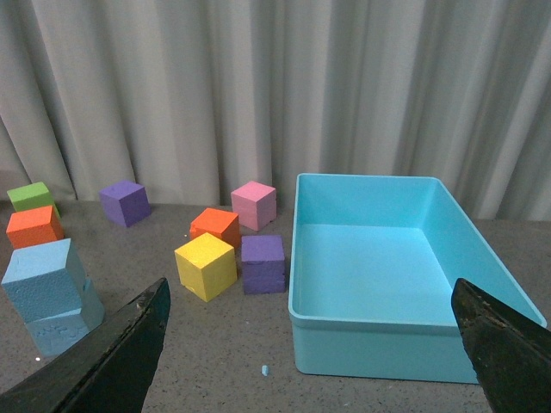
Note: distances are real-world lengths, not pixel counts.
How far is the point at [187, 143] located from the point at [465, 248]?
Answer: Approximately 50.0 centimeters.
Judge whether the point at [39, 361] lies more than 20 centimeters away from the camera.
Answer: Yes.
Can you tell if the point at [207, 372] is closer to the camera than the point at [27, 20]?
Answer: Yes.
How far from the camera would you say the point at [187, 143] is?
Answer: Approximately 65.3 centimeters.
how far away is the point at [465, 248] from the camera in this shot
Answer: Approximately 46.2 centimeters.
